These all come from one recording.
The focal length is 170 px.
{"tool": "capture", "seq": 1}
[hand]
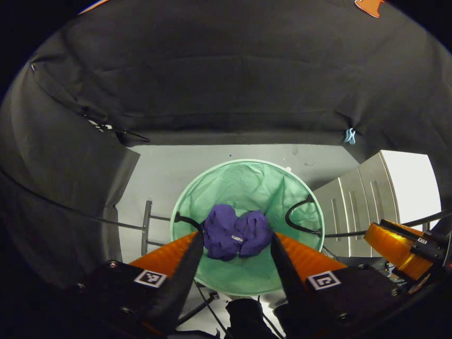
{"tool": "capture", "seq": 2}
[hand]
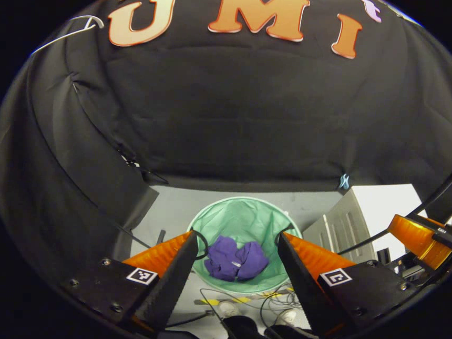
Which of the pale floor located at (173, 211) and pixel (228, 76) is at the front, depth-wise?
Pixel (228, 76).

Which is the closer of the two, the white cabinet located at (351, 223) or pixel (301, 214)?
The white cabinet located at (351, 223).

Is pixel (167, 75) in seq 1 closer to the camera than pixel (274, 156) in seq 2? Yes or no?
Yes.

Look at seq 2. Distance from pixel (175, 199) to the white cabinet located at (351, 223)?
95.2 cm.

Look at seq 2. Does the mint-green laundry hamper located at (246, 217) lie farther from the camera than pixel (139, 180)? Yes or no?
No.

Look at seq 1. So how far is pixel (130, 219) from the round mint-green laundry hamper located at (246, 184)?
60.4 cm.

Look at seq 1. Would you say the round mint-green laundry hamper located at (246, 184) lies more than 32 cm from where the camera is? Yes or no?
Yes.

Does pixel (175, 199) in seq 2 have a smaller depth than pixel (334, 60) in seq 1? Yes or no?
No.

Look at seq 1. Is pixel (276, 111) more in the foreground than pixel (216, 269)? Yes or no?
No.

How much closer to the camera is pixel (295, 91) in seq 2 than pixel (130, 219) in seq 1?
12.7 cm.

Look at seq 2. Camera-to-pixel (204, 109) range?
66.6 cm.

